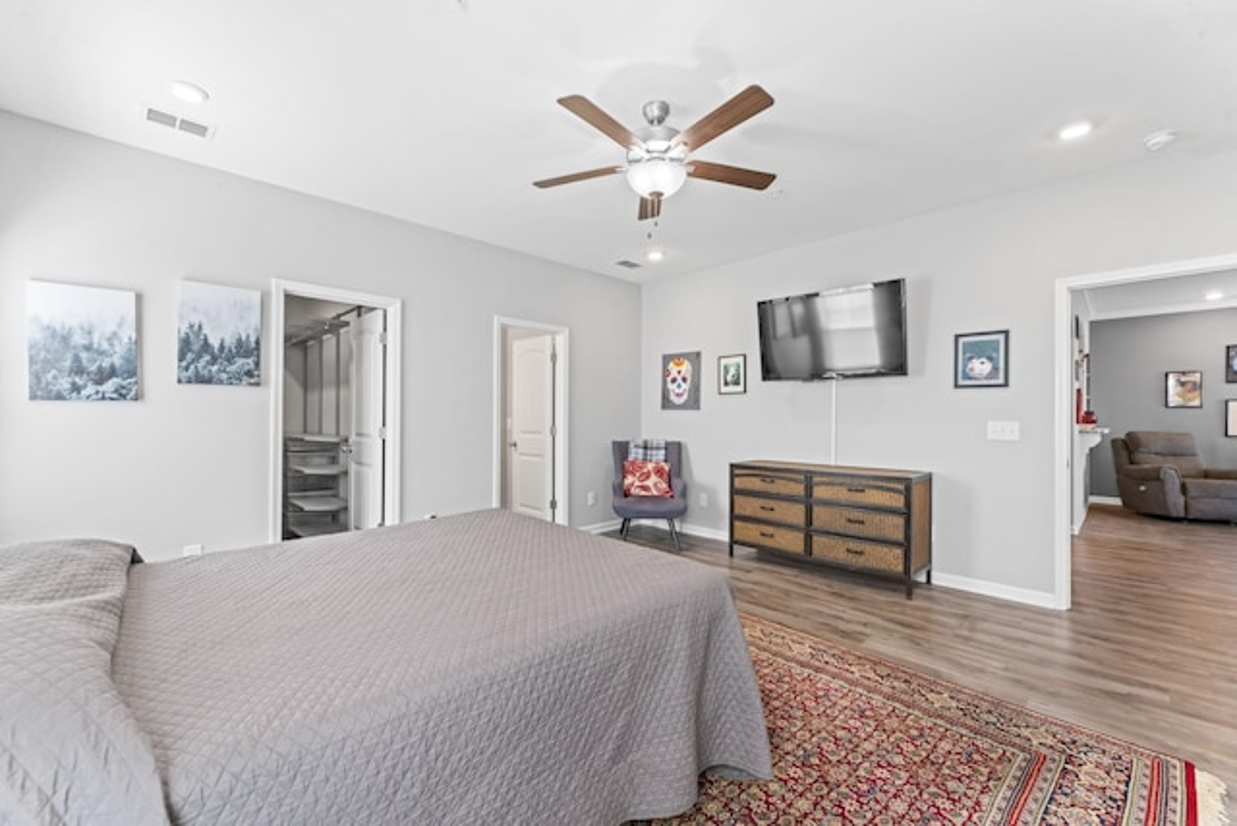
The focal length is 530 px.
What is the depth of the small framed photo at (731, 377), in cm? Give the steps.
Opposite edges: (732, 354), (732, 395)
Physical span ≈ 38.5 cm
Span in pixels = 395 − 354 = 41 px
Distance from the camera = focal length × physical span ÷ span in pixels = 530 × 38.5 ÷ 41 = 497.7 cm
